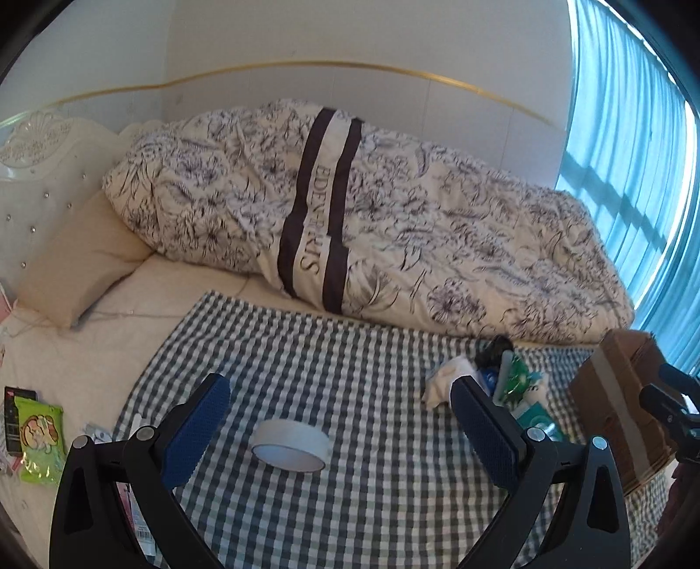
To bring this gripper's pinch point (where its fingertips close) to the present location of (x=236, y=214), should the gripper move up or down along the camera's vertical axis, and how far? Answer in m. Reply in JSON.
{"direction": "up", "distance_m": 0.190}

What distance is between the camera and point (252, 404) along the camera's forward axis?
13.00 inches

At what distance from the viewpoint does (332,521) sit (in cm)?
22.0

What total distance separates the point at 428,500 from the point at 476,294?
0.358 m

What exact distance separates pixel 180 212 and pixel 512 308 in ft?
2.283

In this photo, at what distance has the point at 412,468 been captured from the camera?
0.909ft

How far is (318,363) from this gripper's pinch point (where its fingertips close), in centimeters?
28.0

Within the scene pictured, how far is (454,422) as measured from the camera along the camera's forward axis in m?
0.331

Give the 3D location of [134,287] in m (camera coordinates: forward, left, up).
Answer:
(0.492, 0.471, 0.030)

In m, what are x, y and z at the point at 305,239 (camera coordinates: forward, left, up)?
(0.461, 0.060, 0.107)

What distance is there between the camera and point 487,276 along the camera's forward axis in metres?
0.478

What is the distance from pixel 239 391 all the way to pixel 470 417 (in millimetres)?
326

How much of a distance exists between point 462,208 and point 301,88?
34.04 inches

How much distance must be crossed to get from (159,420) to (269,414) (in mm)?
156

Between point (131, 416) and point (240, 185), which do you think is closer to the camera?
point (131, 416)

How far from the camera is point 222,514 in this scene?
8.06 inches

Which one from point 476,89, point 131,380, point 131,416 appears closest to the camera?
point 131,416

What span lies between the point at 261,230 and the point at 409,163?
1.470ft

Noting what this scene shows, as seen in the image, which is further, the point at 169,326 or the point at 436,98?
the point at 436,98

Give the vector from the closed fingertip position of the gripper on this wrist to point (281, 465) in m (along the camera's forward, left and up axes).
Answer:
(0.137, 0.068, -0.158)

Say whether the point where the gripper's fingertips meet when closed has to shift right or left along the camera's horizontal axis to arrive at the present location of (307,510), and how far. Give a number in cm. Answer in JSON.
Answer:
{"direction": "left", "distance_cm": 3.5}

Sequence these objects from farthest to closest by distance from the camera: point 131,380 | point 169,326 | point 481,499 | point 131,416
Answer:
1. point 169,326
2. point 131,380
3. point 131,416
4. point 481,499

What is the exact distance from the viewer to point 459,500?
235 mm

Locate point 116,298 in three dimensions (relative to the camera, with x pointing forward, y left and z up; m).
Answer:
(0.452, 0.499, 0.004)

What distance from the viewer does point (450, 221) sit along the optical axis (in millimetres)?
609

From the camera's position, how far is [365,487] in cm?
25.6
